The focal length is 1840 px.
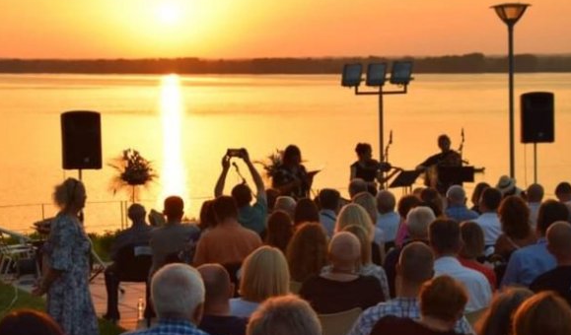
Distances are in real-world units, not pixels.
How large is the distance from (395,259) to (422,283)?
3.02m

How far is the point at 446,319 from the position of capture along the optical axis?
22.7ft

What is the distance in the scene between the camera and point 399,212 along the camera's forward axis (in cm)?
1351

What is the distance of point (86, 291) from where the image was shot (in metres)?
11.0

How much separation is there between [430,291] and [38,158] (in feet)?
189

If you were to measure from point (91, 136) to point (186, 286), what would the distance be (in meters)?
15.5

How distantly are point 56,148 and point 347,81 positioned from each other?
4350cm

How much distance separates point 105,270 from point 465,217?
290 cm

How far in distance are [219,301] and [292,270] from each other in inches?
93.0

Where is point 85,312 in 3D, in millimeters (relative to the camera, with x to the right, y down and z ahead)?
(-1203, 874, 11061)

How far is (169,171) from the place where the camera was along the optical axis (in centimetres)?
5012

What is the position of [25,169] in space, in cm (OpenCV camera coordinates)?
(-792, 7, 5598)

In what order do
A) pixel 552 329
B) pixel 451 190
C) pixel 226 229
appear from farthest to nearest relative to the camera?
1. pixel 451 190
2. pixel 226 229
3. pixel 552 329

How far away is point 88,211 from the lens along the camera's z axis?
33.2m

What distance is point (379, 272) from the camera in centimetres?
979

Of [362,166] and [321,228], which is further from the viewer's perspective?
[362,166]

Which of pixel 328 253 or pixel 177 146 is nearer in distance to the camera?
pixel 328 253

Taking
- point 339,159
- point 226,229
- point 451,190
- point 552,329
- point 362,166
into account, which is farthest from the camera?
point 339,159

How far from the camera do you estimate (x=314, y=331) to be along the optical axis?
19.1ft

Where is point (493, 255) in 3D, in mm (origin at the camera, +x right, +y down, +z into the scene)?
(1287, 546, 11376)

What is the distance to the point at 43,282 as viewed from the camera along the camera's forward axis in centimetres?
1084

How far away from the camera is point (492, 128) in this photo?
7839cm

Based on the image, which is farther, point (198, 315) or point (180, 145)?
point (180, 145)
